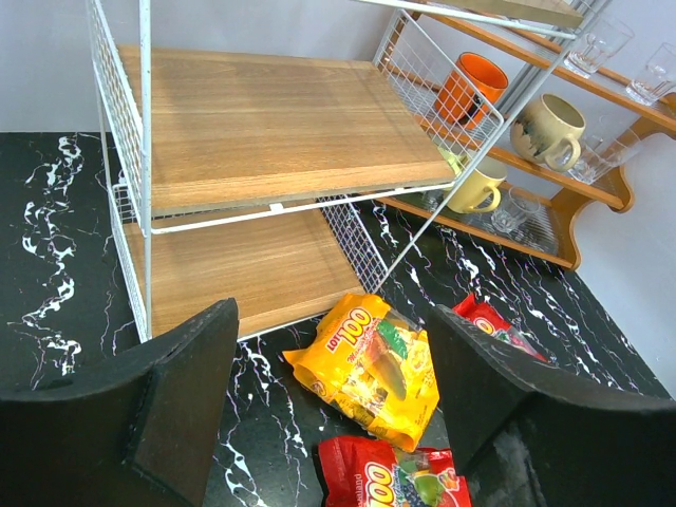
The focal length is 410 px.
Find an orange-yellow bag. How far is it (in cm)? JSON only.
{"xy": [367, 363], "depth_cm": 47.0}
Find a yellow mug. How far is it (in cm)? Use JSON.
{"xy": [482, 184], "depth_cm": 69.8}
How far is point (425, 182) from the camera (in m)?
0.397
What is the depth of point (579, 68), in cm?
62.5
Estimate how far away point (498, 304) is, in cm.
69.5
